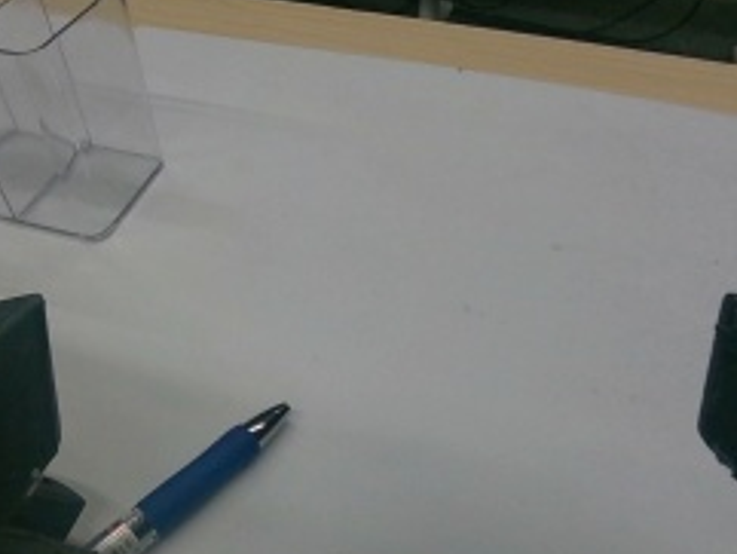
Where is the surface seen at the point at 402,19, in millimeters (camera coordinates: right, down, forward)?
(22, -172, 447)

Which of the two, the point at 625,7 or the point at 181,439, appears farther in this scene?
the point at 625,7

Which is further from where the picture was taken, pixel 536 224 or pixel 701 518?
pixel 536 224

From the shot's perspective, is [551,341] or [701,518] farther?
[551,341]

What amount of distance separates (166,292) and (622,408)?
166 millimetres

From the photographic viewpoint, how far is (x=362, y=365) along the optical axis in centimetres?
23.1

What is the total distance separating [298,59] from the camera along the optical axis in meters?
0.37

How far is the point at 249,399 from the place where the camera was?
22.0 cm

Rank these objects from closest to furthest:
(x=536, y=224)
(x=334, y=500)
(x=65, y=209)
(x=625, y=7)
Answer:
1. (x=334, y=500)
2. (x=65, y=209)
3. (x=536, y=224)
4. (x=625, y=7)

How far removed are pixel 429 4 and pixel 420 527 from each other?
5.050 feet

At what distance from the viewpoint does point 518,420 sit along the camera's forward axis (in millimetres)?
218

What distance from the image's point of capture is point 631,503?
0.20m

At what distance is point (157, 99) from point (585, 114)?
217 millimetres

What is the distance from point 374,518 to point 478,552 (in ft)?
0.10

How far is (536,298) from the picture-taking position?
0.25m

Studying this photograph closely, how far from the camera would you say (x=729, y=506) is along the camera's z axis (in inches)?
7.96

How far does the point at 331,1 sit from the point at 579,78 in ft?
4.66

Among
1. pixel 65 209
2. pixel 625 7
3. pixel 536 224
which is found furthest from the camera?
pixel 625 7

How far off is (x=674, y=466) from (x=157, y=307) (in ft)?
0.60

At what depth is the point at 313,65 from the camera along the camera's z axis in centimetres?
36.4

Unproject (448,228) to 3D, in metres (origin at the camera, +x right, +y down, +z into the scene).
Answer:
(0.032, -0.020, 0.279)

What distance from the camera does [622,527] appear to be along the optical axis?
196 millimetres

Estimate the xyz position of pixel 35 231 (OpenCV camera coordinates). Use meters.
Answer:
(-0.142, -0.020, 0.272)
